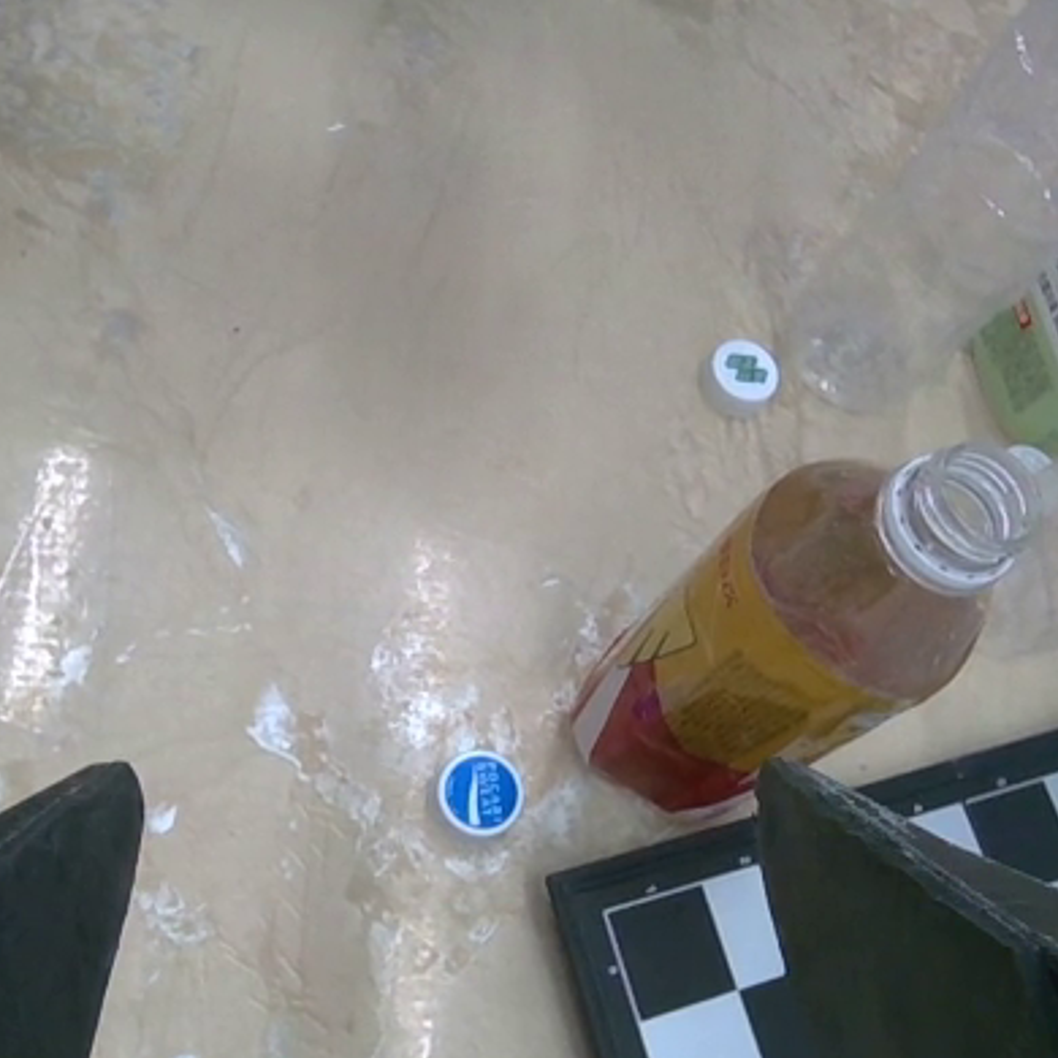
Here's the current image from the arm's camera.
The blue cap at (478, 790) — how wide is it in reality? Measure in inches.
Around 1.1 in across.
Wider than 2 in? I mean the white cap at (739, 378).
No.
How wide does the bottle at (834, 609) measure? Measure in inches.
Around 2.3 in across.
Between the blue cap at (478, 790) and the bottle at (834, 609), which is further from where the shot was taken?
Looks like the blue cap.
